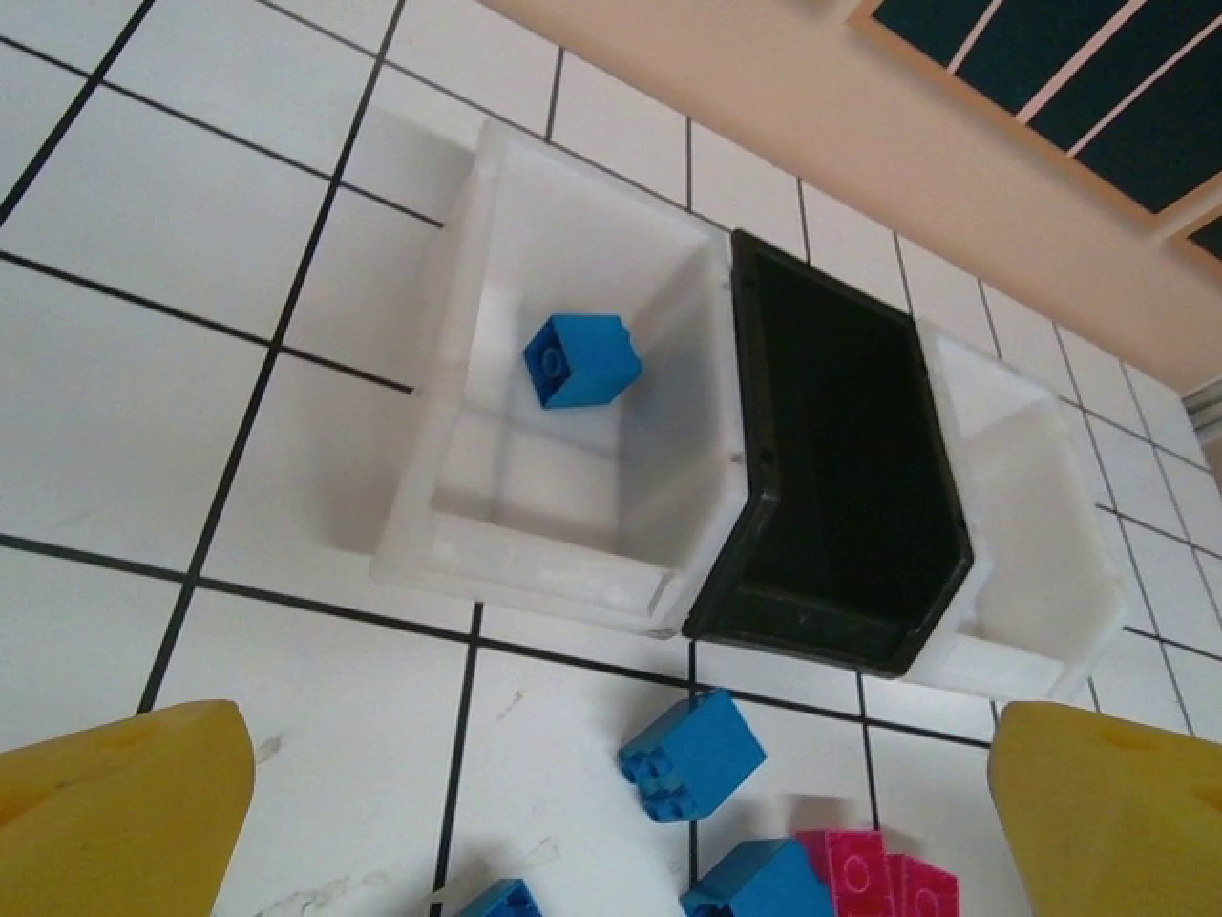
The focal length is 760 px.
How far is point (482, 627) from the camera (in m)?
0.291
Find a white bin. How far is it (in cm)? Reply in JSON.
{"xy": [592, 514], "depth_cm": 33.8}
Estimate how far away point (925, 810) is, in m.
0.357
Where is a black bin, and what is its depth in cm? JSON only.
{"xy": [842, 564], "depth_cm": 39.3}
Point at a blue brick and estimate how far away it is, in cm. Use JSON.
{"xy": [766, 877], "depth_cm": 26.8}
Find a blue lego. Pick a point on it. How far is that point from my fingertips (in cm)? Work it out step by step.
Where the fingertips would meet: pixel (618, 738), depth ≈ 9.4 cm
Blue lego: pixel (697, 749), depth ≈ 27.7 cm
Ahead = object depth - fingertip depth = 27.7 - 9.4 = 18.3 cm
Right of the fingertips ≈ 3.2 cm
Down from the fingertips ≈ 7.1 cm
Total distance = sqrt(ahead^2 + right^2 + down^2) = sqrt(18.3^2 + 3.2^2 + 7.1^2) = 19.9 cm
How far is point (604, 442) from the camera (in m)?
0.360
